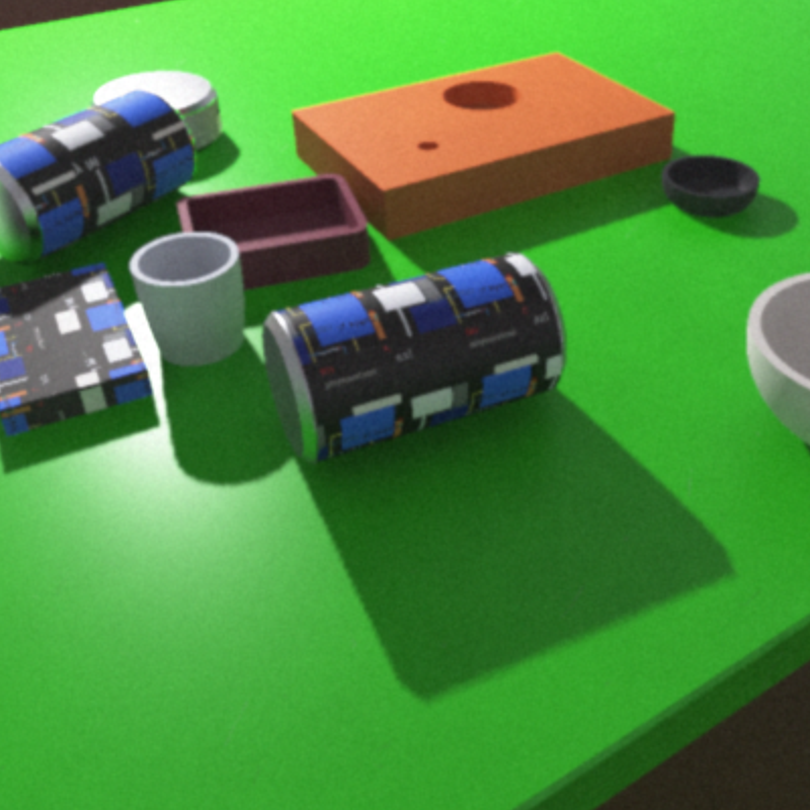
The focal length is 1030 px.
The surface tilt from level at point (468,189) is 90°.
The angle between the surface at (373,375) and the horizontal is 59°.
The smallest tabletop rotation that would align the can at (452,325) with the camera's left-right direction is 22°.
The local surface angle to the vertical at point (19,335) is 90°.
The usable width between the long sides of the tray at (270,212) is 0.067m.
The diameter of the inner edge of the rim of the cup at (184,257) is 0.044m.
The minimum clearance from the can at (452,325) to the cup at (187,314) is 0.047m.
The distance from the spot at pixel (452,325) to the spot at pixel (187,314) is 0.138m.
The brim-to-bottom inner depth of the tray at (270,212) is 0.019m.
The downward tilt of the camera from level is 39°.
